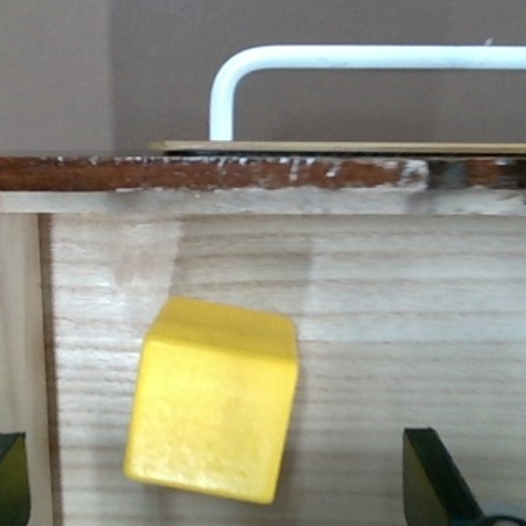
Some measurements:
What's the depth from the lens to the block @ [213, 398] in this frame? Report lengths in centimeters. 20.0 cm
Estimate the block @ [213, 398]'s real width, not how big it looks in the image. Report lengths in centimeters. 5.0 cm
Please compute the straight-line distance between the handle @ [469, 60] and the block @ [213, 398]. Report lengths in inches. 5.2 in
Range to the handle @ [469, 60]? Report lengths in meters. 0.196 m
